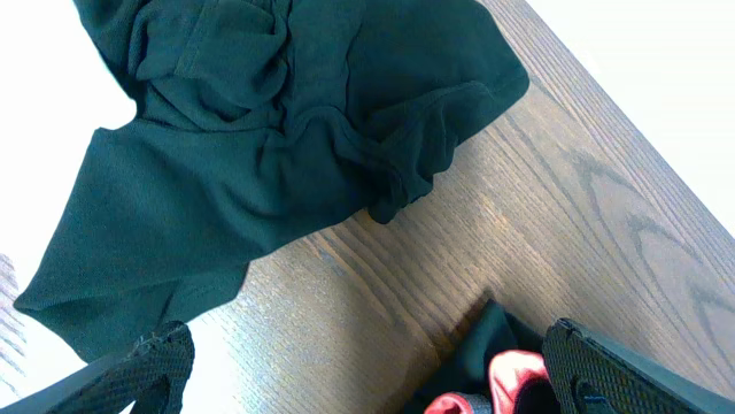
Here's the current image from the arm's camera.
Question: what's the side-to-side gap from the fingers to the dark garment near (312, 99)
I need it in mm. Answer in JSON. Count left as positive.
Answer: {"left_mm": 42}

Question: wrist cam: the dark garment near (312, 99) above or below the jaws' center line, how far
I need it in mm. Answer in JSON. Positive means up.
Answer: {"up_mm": 23}

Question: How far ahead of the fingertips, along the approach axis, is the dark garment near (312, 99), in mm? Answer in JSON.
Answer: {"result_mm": 207}

